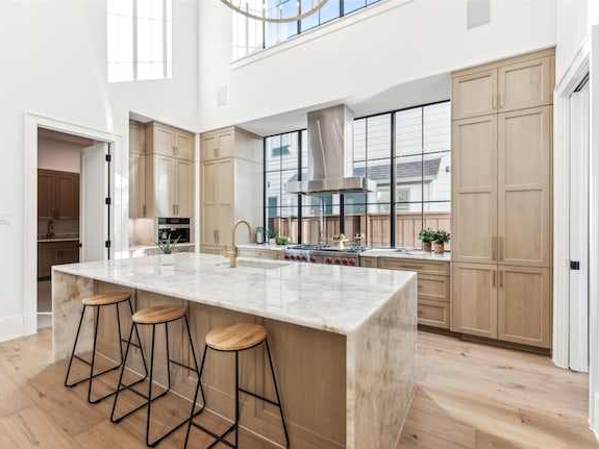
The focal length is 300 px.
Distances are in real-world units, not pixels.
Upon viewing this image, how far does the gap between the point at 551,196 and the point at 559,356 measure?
4.52 ft

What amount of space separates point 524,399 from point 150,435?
2409 millimetres

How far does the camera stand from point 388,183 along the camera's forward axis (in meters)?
4.18

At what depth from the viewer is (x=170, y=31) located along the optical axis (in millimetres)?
4880

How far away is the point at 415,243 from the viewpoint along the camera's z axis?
4.00 m

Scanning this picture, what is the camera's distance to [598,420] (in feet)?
5.37

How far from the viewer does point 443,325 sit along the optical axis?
314 centimetres

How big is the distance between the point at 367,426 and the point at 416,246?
3132mm

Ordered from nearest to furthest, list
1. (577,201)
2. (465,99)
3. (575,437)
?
1. (575,437)
2. (577,201)
3. (465,99)

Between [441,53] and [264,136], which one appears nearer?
[441,53]

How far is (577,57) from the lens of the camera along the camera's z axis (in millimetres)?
2061

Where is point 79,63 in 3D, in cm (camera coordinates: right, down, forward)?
(-274, -201, 380)

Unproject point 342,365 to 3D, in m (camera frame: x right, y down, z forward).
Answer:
(0.21, 0.68, 1.45)

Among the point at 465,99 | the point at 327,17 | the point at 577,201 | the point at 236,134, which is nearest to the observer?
the point at 577,201

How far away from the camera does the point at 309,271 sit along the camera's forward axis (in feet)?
7.19

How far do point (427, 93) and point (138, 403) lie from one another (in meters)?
4.14

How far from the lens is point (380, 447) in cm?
137

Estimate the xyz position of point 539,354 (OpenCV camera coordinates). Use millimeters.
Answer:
(2186, 1188, 2691)

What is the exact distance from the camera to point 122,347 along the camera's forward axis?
8.35 feet

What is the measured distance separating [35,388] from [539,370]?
12.8 feet

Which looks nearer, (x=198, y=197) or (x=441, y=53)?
(x=441, y=53)

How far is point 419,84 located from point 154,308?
3.47m

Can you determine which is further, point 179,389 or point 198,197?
point 198,197
